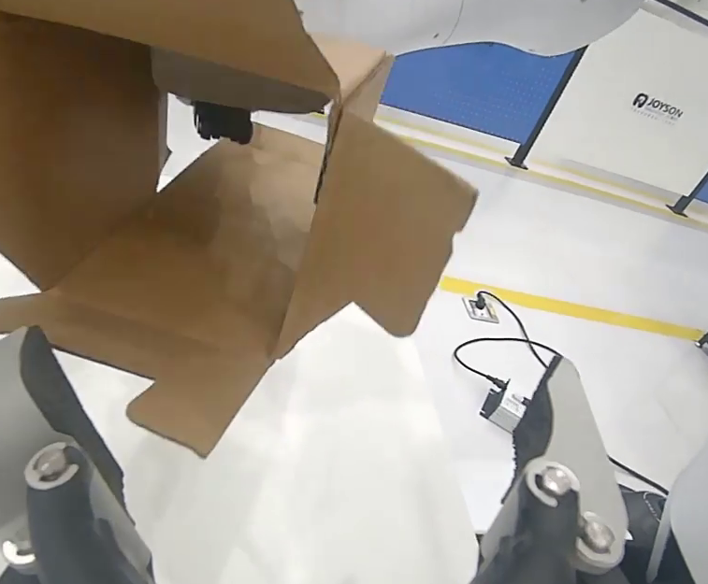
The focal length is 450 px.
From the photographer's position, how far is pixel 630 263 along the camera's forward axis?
2.567 meters

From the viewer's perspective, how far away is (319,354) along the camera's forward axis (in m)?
0.409

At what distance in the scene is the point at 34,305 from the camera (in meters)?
0.121

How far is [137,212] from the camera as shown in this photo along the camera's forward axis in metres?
0.172

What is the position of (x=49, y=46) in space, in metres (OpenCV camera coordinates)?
(-0.076, -0.062, 0.109)

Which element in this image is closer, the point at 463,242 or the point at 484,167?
the point at 463,242

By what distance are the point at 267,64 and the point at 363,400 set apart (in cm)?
32.5

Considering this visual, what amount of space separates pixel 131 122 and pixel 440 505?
1.025ft

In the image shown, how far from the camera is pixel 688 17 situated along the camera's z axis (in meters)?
2.959

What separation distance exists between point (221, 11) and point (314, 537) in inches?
11.07

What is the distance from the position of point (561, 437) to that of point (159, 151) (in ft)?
0.569

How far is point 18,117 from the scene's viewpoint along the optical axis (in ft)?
0.353

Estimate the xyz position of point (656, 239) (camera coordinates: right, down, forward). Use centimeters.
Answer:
(189.0, -32.5, 295.3)

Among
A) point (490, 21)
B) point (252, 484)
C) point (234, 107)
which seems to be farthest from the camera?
point (490, 21)

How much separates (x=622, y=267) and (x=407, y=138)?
1.509 metres

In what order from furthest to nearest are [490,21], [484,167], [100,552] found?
[484,167], [490,21], [100,552]

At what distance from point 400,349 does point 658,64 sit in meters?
3.495

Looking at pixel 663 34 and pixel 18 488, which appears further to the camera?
pixel 663 34

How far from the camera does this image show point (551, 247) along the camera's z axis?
2.410 meters

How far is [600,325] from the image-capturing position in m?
1.937

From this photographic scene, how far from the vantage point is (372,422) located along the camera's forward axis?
1.207 feet

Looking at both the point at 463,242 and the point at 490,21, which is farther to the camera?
the point at 463,242

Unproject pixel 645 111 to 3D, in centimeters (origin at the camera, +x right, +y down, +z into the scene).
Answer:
(195.1, -120.5, 320.4)
